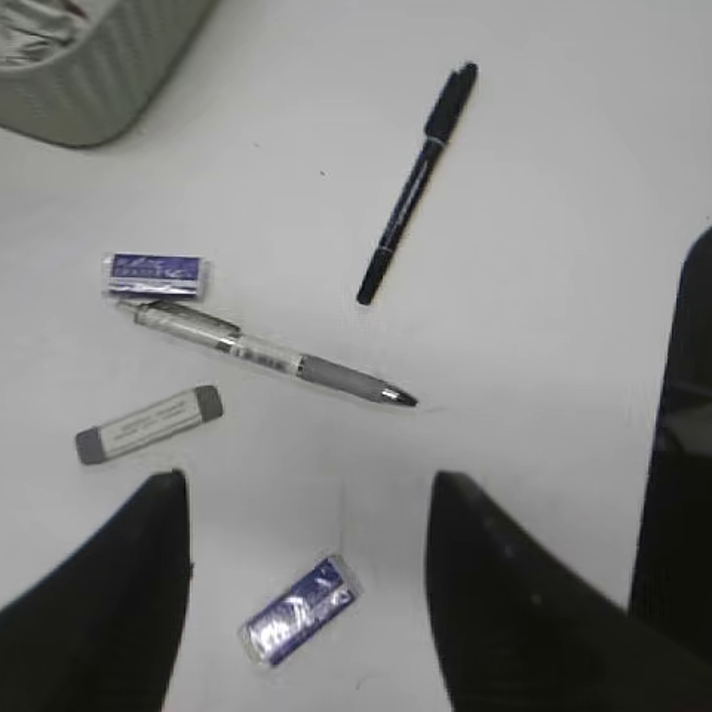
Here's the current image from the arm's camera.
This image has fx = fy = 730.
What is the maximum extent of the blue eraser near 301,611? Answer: close to 55 mm
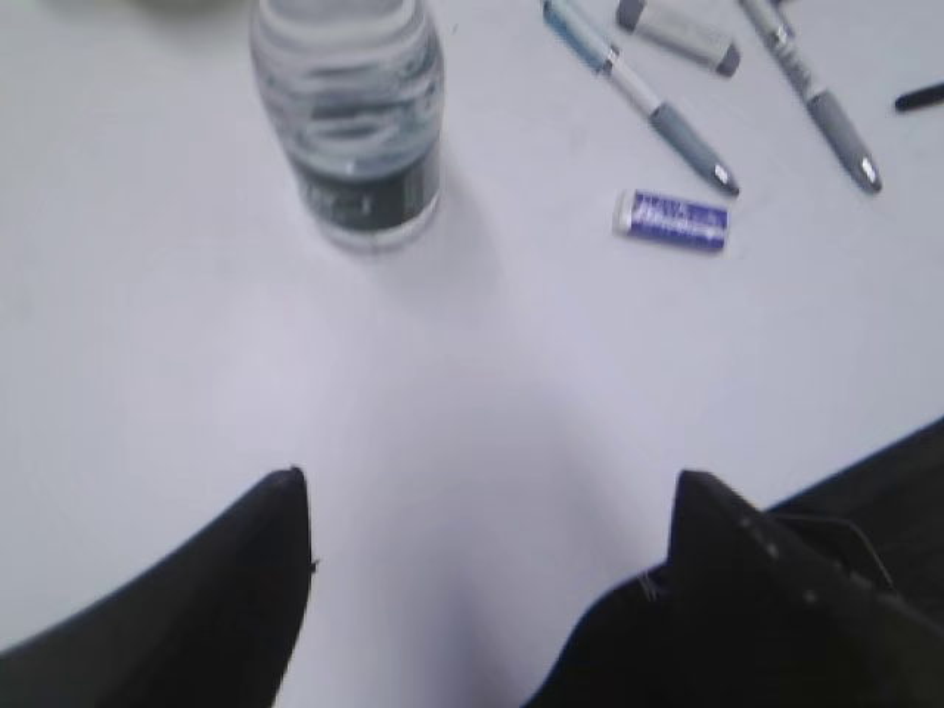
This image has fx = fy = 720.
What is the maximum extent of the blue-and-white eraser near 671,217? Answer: close to 50 mm
